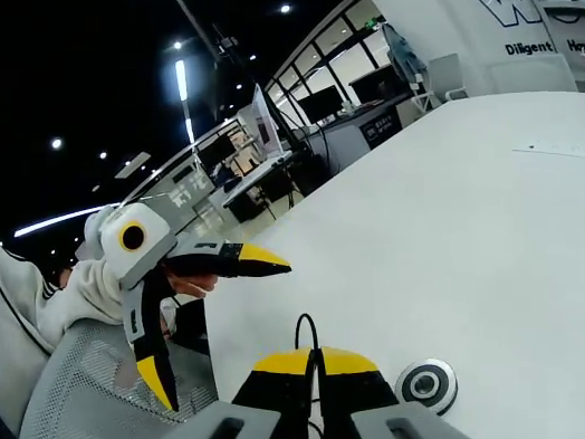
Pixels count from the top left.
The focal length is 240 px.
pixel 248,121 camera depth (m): 4.63
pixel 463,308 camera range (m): 0.15
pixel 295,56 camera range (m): 3.69
